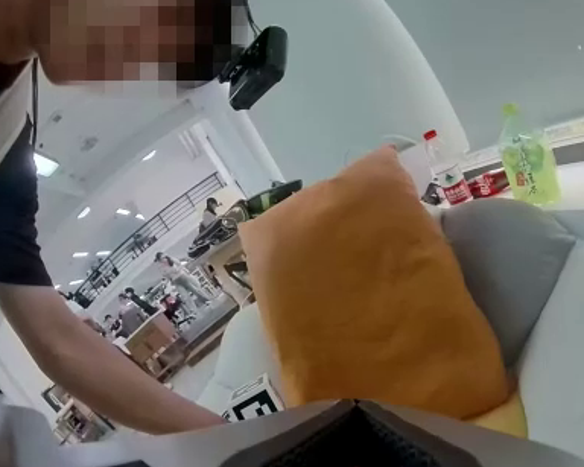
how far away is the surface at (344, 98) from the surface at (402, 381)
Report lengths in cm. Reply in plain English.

They're about 113.2 centimeters apart.

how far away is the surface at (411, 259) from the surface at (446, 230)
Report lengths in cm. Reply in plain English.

They're about 13.0 centimeters apart.

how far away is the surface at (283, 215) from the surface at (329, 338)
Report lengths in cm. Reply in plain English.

They're about 24.4 centimeters apart.

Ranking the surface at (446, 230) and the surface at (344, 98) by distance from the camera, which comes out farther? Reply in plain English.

The surface at (344, 98).

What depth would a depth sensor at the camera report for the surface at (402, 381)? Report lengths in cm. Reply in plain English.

Close to 25.9 centimeters.

